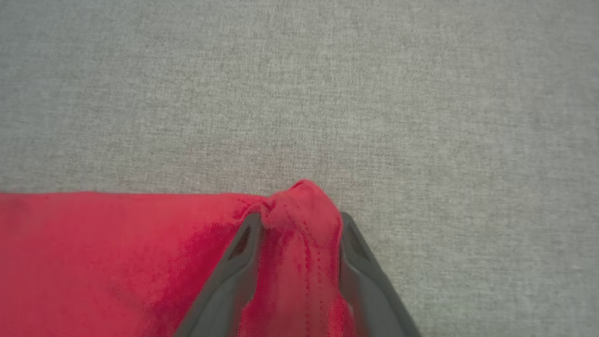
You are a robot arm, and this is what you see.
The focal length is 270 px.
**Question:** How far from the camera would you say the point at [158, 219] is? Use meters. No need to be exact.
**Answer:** 0.10 meters.

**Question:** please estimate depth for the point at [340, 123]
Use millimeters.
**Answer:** 112 millimeters.

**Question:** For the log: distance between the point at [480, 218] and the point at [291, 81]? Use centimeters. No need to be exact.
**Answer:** 9 centimeters.

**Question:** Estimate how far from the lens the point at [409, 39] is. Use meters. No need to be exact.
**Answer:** 0.13 meters.

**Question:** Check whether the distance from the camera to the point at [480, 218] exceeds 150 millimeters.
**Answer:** No.

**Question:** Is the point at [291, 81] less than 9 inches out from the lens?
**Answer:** Yes.

